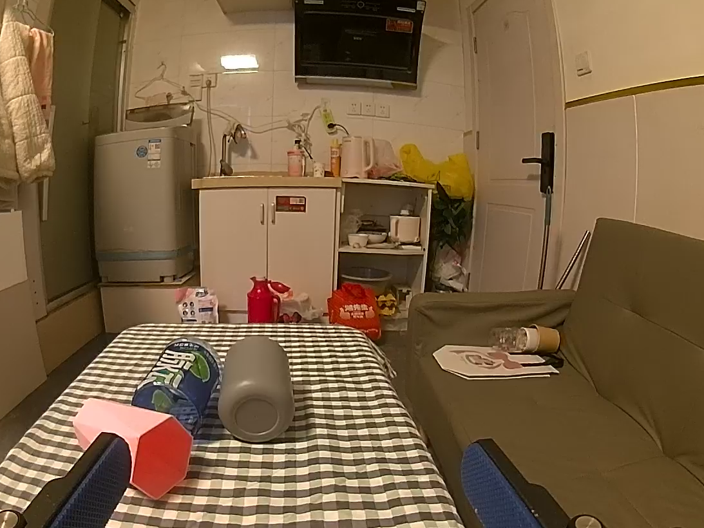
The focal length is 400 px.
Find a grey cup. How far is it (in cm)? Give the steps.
Location: (255, 389)
Endpoints: (220, 389), (293, 389)
Apparent size = 293 - 220 = 73 px
Physical size ≈ 6.4 cm
Depth = focal length * physical size / apparent size = 400 * 6.4 / 73 = 35.1 cm
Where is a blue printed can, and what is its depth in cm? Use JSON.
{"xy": [178, 383], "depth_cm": 33.0}
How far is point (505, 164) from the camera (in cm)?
166.1
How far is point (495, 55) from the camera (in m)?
1.57
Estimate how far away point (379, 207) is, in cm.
212.4
